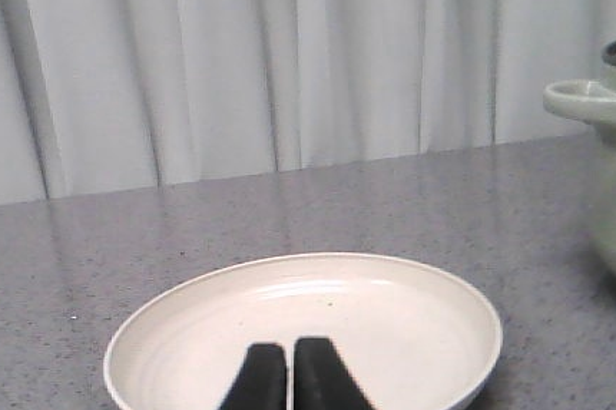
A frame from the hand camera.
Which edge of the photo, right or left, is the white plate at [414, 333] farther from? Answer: left
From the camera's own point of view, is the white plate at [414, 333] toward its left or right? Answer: right
